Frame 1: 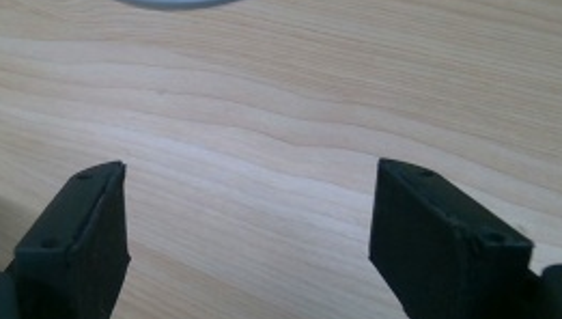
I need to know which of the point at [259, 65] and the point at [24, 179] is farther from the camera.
point at [259, 65]

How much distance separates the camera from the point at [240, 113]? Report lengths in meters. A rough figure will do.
0.22

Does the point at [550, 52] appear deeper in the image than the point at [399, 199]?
Yep

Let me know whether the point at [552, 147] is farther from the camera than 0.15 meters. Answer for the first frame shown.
Yep

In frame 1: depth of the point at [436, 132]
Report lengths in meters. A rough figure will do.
0.22

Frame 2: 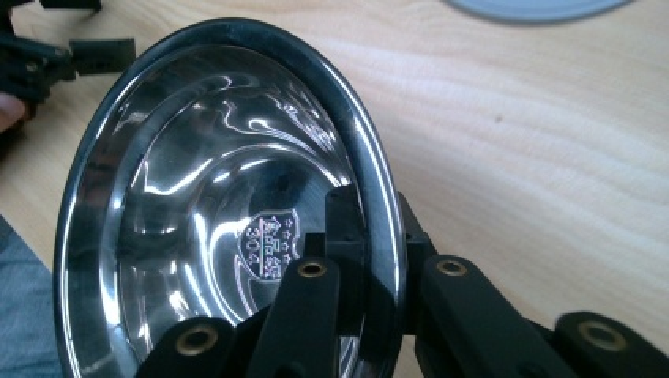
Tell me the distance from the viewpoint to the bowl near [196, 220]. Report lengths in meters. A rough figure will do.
0.17

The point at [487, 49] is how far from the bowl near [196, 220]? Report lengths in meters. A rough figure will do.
0.19

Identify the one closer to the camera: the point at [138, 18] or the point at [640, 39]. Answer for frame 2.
point at [640, 39]

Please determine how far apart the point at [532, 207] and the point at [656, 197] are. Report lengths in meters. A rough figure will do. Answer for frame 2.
0.05

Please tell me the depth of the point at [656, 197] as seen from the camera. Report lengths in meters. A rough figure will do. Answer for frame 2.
0.16

